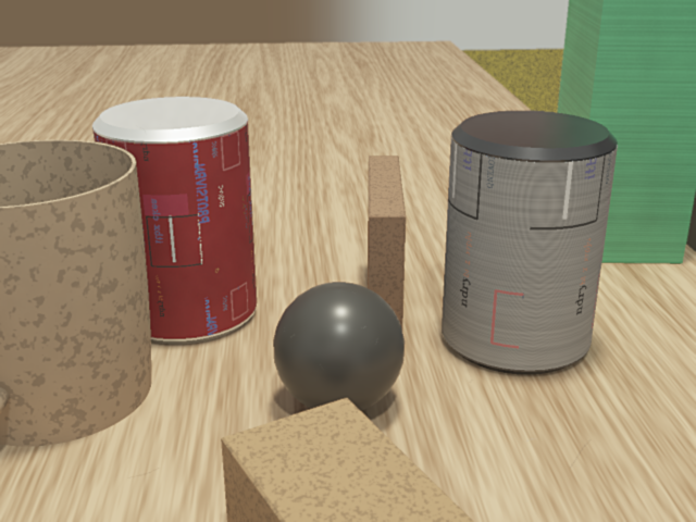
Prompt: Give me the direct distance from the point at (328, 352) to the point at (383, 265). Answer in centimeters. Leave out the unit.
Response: 8

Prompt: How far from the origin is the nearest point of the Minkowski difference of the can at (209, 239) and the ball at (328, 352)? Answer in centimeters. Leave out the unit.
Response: 5

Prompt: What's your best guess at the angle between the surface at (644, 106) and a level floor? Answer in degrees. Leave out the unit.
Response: 90

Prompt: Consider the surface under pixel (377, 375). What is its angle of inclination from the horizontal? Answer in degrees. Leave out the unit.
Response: 90

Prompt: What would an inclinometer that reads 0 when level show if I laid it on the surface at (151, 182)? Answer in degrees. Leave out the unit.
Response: 90

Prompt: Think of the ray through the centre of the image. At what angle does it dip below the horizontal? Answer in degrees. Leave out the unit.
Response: 24

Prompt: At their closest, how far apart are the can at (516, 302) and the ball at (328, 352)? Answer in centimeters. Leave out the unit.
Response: 4

